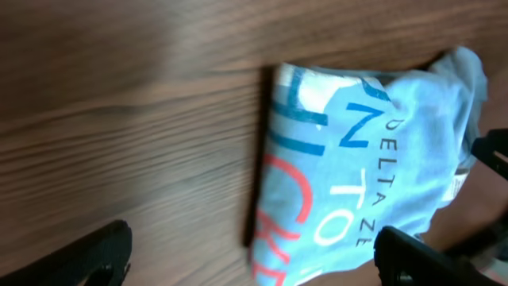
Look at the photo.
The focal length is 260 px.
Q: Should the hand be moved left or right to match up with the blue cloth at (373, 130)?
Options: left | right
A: right
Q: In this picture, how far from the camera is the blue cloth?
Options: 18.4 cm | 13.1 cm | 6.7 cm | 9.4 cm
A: 18.4 cm
